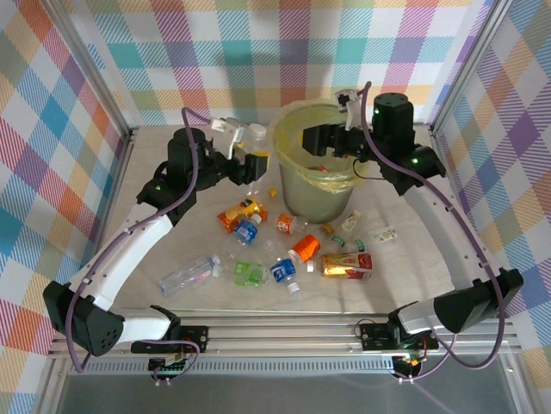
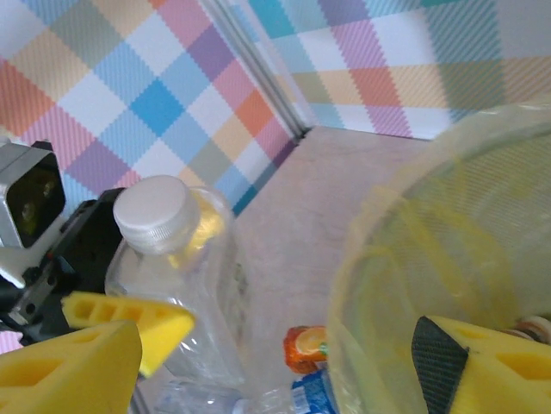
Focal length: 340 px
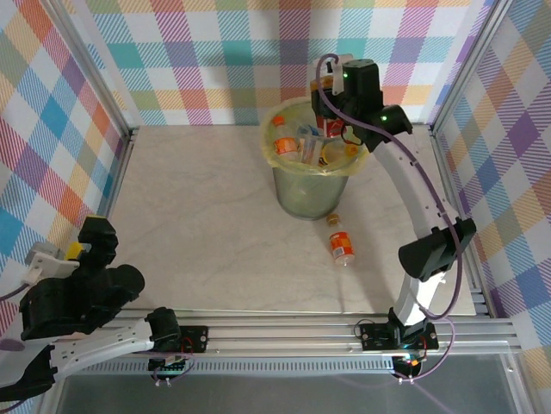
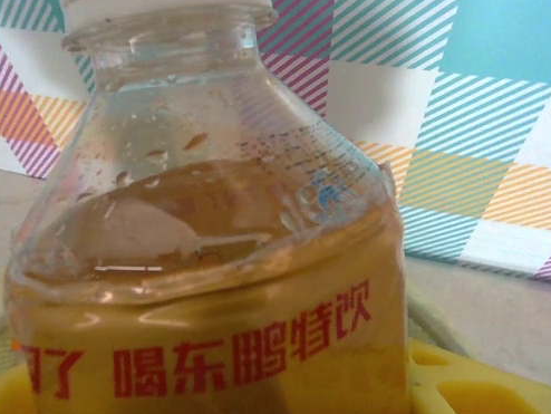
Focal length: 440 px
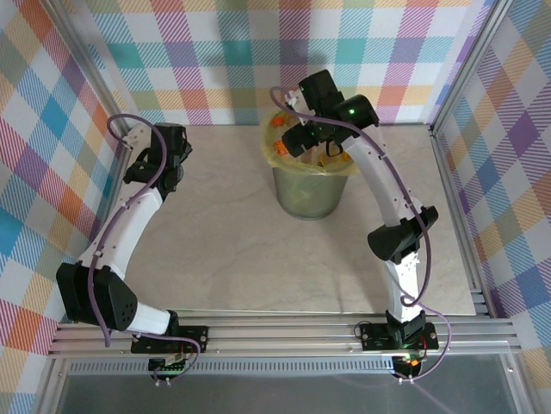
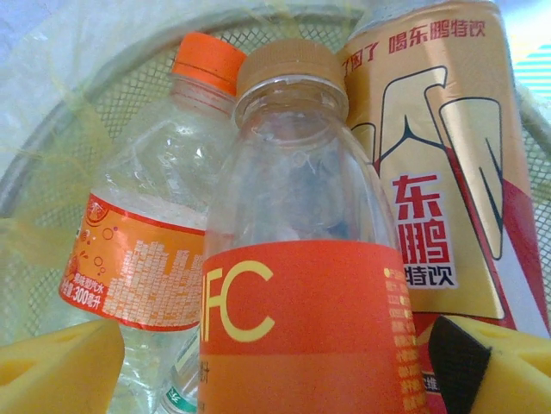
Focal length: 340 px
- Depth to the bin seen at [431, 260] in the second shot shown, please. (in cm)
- 27.5cm
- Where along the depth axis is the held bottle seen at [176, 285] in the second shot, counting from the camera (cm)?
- 18.0cm
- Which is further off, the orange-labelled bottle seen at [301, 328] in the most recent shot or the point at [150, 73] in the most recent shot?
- the point at [150, 73] in the most recent shot
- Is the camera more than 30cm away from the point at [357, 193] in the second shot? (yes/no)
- yes
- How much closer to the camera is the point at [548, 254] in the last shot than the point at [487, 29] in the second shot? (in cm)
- 24.9cm
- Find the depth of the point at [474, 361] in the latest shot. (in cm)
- 7.5cm
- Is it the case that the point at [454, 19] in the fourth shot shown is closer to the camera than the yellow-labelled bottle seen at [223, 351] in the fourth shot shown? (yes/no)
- no
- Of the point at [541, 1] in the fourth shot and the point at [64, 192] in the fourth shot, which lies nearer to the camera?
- the point at [64, 192] in the fourth shot
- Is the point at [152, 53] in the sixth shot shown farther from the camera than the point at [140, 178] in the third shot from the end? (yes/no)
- yes
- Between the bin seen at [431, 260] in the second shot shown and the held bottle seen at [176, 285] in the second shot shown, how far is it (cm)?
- 20.4cm
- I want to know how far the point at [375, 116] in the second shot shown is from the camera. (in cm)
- 70.2cm
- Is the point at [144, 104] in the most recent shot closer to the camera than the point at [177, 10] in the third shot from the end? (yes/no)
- no
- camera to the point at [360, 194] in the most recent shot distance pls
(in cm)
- 9.4cm
